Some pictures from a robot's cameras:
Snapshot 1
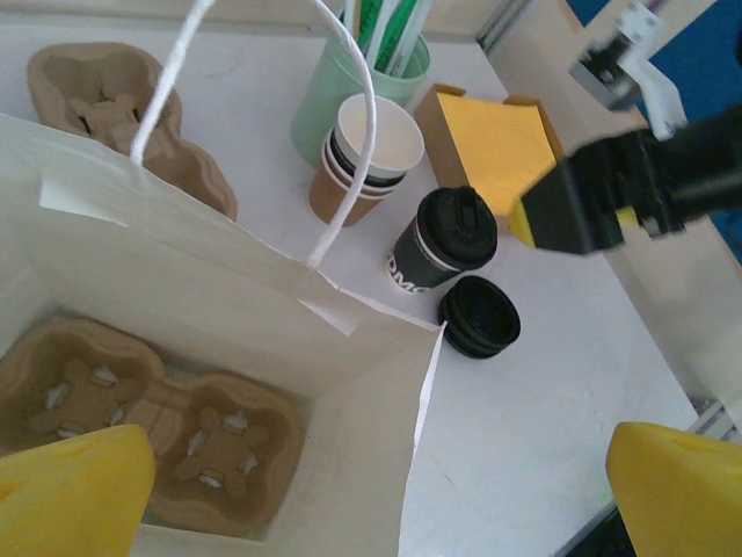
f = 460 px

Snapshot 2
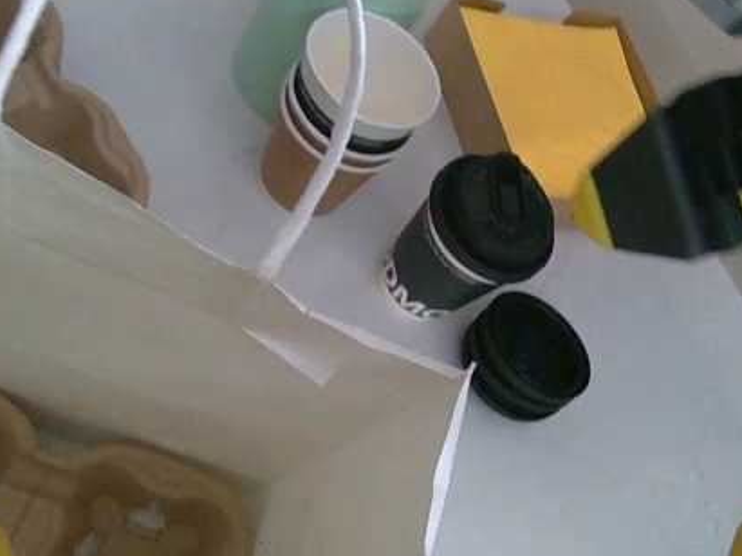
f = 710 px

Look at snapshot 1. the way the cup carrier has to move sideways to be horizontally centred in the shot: right.
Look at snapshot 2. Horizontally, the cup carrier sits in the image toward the left.
